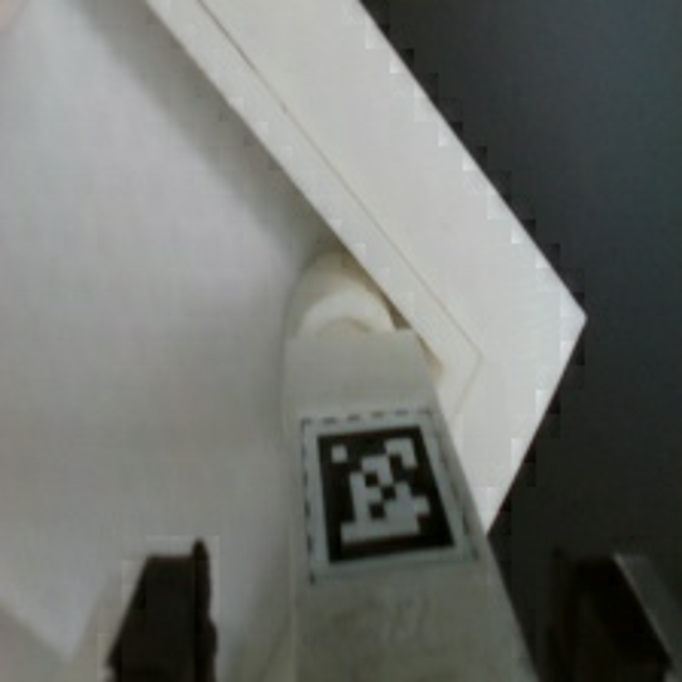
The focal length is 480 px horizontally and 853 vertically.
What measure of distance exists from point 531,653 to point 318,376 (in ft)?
0.404

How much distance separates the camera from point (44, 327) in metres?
0.143

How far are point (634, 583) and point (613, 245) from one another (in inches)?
3.84

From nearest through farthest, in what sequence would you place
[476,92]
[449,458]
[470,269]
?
[449,458] → [470,269] → [476,92]

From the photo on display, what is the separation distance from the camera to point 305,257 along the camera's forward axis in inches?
5.76

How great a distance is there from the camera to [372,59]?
11.2cm

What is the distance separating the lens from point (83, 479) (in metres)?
0.152

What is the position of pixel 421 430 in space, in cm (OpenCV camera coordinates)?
(1.5, 1.1, 9.4)

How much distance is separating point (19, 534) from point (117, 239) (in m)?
0.065

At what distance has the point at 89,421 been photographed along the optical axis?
0.489 ft

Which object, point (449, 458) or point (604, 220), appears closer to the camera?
point (449, 458)

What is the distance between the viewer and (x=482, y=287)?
0.409 ft

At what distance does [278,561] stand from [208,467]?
0.098 ft

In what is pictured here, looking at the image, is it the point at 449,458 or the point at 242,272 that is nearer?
the point at 449,458

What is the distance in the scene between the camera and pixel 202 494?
157 mm

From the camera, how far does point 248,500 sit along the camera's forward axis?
15.9 cm

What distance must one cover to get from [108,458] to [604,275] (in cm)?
16.3

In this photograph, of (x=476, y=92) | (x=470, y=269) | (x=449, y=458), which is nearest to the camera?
(x=449, y=458)

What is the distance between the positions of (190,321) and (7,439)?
0.197ft

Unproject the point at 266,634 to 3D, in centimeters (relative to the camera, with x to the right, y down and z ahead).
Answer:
(-2.8, 5.9, 16.8)

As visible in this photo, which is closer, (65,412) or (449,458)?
(449,458)

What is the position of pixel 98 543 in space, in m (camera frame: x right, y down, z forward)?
(-0.080, 0.038, 0.157)

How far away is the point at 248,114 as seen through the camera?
0.367ft
